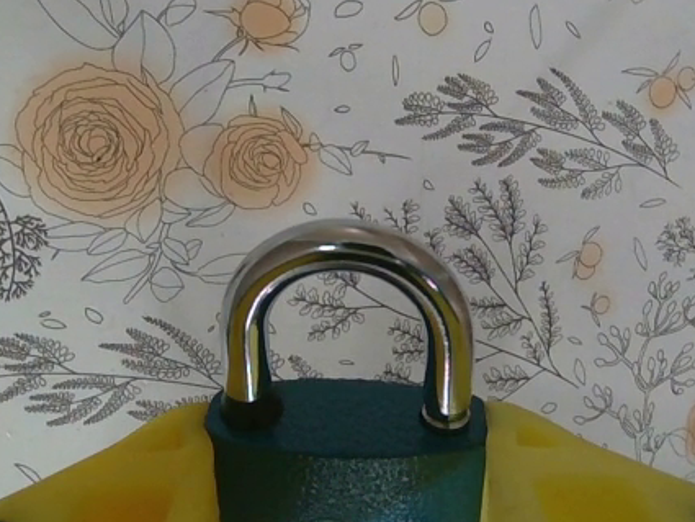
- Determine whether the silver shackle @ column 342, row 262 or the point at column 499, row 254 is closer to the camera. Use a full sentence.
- Looking at the silver shackle @ column 342, row 262 and the point at column 499, row 254, what sits nearer the lens is the silver shackle @ column 342, row 262.
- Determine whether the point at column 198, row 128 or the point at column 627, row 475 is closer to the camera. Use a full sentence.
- Looking at the point at column 198, row 128 and the point at column 627, row 475, what sits nearer the lens is the point at column 627, row 475.
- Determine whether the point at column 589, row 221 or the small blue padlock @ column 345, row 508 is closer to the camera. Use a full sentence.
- Looking at the point at column 589, row 221 and the small blue padlock @ column 345, row 508, what sits nearer the lens is the small blue padlock @ column 345, row 508.
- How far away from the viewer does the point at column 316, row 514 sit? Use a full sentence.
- In camera coordinates, the point at column 316, row 514 has a depth of 0.081 m.
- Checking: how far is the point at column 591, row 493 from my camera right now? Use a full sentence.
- The distance between the lens and the point at column 591, row 493 is 0.072 m.
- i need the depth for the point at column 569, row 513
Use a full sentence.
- From where the picture was taken, the point at column 569, row 513 is about 0.073 m away.
